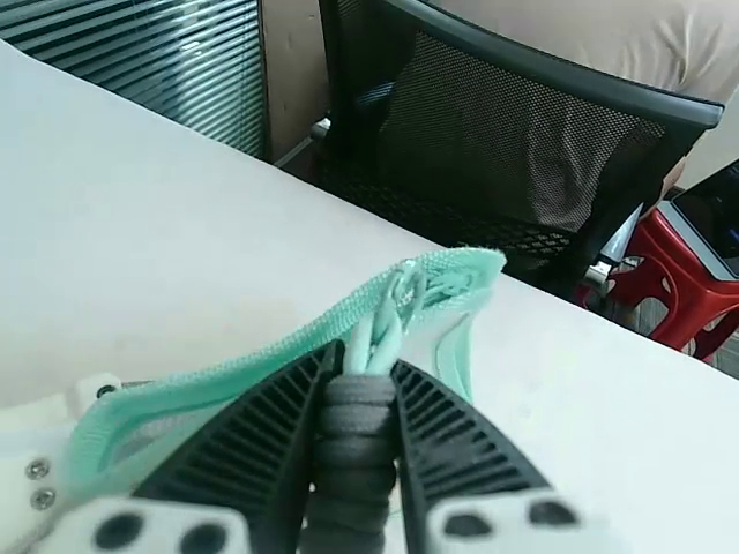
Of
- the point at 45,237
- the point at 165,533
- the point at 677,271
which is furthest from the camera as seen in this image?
the point at 677,271

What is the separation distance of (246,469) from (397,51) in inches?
23.95

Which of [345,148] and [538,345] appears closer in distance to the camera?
[538,345]

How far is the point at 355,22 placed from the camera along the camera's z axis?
2.052ft

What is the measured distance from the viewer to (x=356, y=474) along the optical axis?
0.358 feet

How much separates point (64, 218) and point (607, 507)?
51.9 centimetres

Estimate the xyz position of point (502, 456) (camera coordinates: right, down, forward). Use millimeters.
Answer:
(22, 32, 94)

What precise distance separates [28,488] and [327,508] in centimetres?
29.7

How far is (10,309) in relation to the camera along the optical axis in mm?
392

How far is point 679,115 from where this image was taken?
0.52m

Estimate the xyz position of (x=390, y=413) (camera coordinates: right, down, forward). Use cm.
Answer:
(0.2, 3.0, 11.5)

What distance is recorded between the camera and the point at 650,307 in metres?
1.51

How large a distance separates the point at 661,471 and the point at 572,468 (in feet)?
0.28

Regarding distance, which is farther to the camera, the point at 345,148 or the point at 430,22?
the point at 345,148

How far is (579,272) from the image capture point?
0.74m

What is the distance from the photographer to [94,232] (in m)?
0.47

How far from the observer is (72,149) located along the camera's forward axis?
0.54 metres
